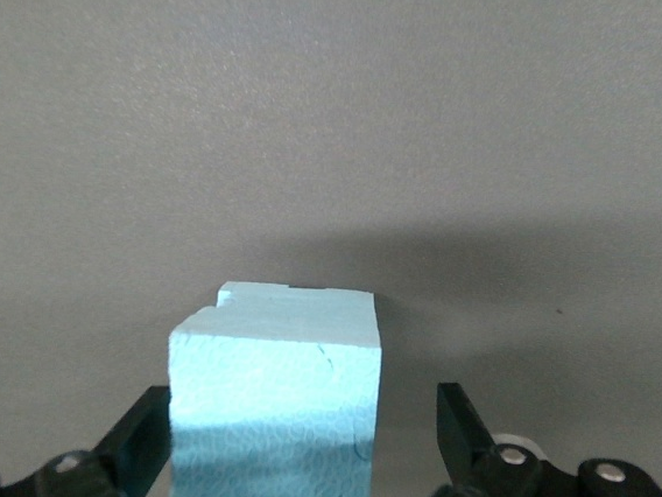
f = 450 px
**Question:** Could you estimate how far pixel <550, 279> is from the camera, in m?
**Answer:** 0.175 metres

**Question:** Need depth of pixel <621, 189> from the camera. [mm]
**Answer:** 170 millimetres

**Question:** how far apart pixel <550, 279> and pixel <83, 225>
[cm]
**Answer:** 18.5 centimetres

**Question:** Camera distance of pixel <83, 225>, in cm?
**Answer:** 17.8 centimetres

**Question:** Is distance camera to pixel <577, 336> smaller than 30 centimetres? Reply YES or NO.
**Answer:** YES

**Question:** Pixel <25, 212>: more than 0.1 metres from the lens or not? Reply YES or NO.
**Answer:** YES

